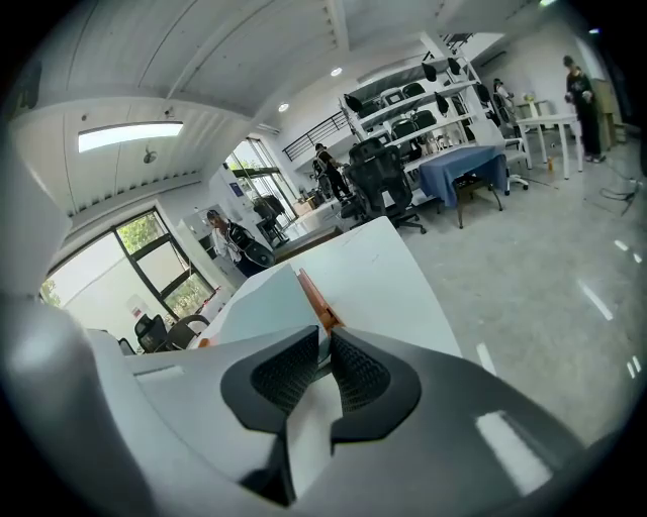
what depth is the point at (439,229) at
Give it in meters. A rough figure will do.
1.41
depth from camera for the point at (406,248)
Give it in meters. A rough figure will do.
0.27
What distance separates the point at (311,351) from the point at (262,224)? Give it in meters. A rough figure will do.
4.22
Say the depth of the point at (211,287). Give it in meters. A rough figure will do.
2.75
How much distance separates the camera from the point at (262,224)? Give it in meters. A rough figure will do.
3.88
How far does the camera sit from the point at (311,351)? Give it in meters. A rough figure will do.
0.09
